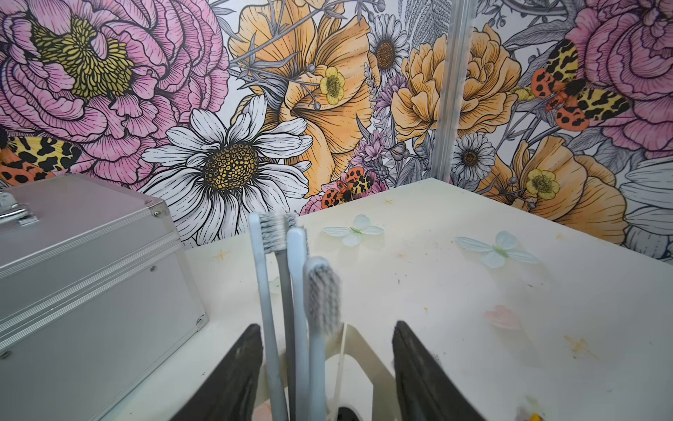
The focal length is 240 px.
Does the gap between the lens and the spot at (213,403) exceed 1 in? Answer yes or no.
Yes
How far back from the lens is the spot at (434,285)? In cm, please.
I'd say 33.4 cm.
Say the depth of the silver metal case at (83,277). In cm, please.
I'd say 18.8 cm.
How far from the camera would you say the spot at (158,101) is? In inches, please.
Approximately 14.5 in.
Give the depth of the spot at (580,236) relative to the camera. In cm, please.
Looks like 40.7 cm.
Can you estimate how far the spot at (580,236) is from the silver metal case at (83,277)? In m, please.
approx 0.668 m
